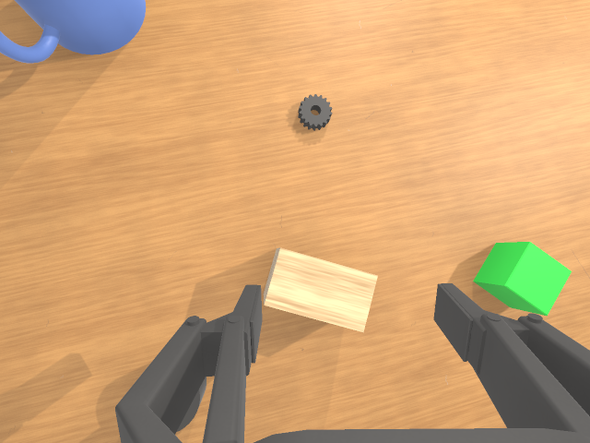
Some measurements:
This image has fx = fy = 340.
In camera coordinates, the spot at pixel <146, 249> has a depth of 26.3cm.
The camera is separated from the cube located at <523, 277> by 24.9cm.
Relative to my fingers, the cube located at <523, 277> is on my right.
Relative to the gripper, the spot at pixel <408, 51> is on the right.
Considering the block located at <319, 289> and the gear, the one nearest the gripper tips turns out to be the block.
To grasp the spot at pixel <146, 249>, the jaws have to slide left.
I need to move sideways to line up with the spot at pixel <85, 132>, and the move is 18.7cm to the left.
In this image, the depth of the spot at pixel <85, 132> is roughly 26.6cm.
